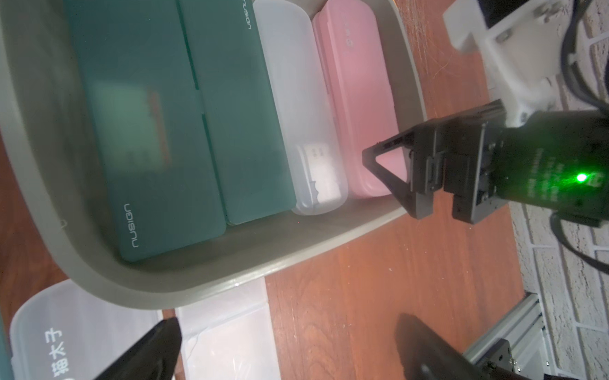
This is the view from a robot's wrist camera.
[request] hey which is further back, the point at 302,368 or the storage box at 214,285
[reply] the point at 302,368
